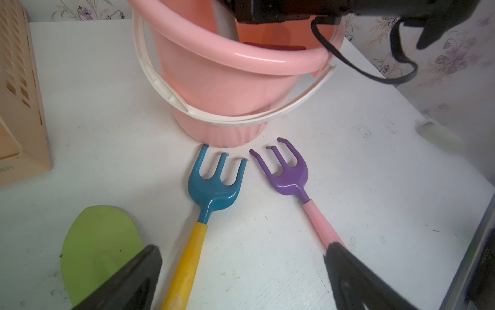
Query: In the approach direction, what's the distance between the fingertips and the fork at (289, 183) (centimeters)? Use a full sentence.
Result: Depth-wise, along the approach, the fork at (289, 183) lies in front of the fingers by 16 centimetres.
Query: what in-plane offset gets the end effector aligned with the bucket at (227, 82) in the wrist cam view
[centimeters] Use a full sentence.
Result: Getting the TCP in line with the bucket takes 1 centimetre to the left and 7 centimetres up.
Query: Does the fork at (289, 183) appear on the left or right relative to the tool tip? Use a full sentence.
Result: For alignment with the fork at (289, 183), the direction of travel is right.
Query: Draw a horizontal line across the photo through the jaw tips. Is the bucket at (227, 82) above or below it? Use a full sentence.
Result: In the photo, the bucket at (227, 82) is above the jaw tips.
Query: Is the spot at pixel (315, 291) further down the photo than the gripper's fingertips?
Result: Yes.
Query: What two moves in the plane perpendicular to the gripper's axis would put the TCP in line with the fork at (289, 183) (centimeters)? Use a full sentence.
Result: The in-plane displacement from the gripper axis to the fork at (289, 183) amounts to 7 centimetres right and 7 centimetres down.
